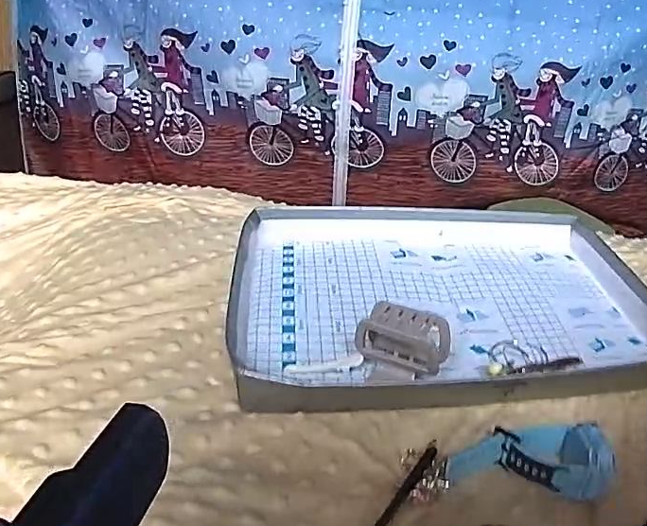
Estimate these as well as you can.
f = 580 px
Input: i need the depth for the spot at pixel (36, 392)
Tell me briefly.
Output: From the viewpoint of this photo, the spot at pixel (36, 392) is 32.6 cm away.
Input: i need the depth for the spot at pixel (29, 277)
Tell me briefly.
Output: From the viewpoint of this photo, the spot at pixel (29, 277) is 47.6 cm away.
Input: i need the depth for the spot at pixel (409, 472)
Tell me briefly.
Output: From the viewpoint of this photo, the spot at pixel (409, 472) is 33.3 cm away.
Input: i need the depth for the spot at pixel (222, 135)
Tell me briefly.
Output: From the viewpoint of this photo, the spot at pixel (222, 135) is 117.0 cm away.
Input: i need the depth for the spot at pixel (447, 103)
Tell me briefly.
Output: From the viewpoint of this photo, the spot at pixel (447, 103) is 107.0 cm away.
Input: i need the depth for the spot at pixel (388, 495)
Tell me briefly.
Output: From the viewpoint of this photo, the spot at pixel (388, 495) is 31.6 cm away.
